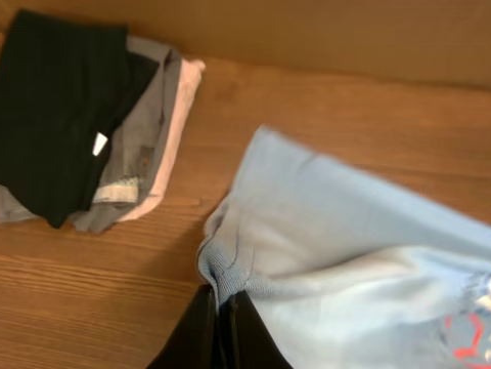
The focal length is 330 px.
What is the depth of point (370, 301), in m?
0.444
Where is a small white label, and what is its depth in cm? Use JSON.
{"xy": [101, 139], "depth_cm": 40.2}
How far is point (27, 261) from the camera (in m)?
0.478
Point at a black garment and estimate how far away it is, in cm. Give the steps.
Location: (70, 82)
Edges: (12, 193), (94, 26)
Size in pixels = √((94 − 12)² + (193 − 26)²) = 186 px
True size ≈ 23.1 cm
Distance from the camera = focal length × true size / size in pixels = 330 × 23.1 / 186 = 41.0 cm
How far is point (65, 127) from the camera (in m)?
0.395
